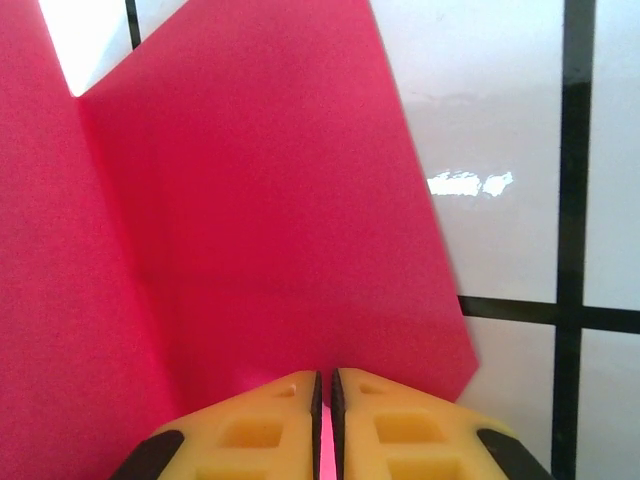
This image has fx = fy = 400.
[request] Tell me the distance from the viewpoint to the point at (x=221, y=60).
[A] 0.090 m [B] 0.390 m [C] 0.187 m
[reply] A
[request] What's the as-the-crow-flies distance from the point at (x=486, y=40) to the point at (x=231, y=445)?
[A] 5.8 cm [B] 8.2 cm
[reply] B
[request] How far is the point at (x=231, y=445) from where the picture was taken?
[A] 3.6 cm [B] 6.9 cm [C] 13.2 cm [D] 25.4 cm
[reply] B
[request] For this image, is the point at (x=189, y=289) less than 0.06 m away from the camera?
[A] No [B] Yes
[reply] A
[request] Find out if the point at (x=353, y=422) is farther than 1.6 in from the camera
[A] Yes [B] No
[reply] A
